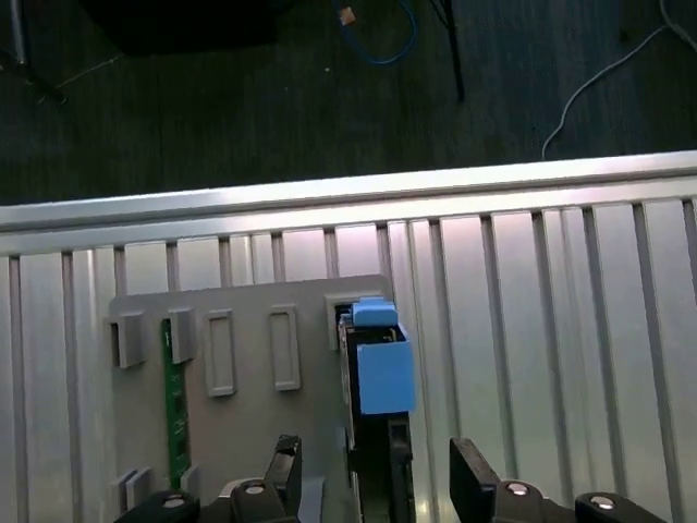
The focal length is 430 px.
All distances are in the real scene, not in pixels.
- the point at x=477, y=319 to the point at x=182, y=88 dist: 113.4 cm
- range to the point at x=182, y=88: 116.3 cm
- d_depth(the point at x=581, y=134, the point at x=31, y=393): 87.7 cm
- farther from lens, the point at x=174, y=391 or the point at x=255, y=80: The point at x=255, y=80
